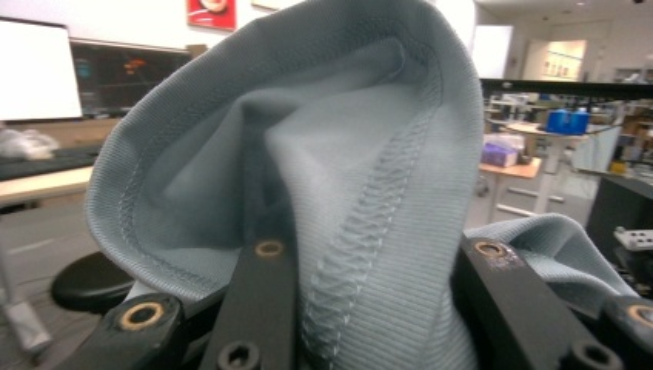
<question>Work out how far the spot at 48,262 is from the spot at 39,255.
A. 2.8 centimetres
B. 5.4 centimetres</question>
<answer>B.</answer>
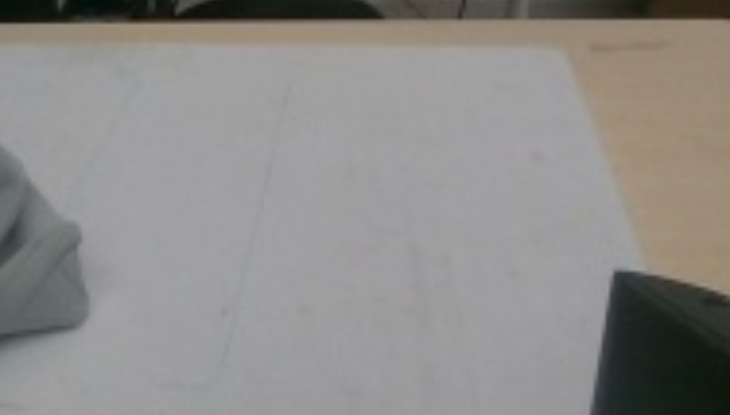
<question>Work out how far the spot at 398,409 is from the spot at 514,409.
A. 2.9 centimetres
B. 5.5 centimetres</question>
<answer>A.</answer>
